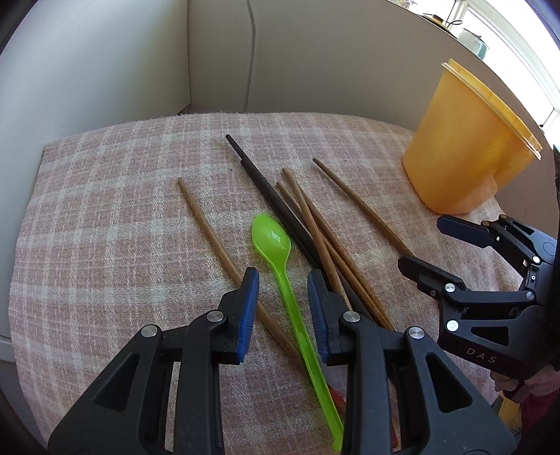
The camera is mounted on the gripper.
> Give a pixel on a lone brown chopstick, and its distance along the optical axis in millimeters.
(209, 229), 143 mm
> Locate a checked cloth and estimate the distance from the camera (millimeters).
(103, 195), 139 mm
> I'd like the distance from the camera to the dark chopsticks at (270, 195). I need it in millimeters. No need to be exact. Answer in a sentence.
From the viewpoint of this photo, the dark chopsticks at (270, 195) are 160 mm away.
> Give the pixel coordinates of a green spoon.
(281, 260)
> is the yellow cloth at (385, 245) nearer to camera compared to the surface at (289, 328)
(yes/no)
I can't find the yellow cloth in this picture.
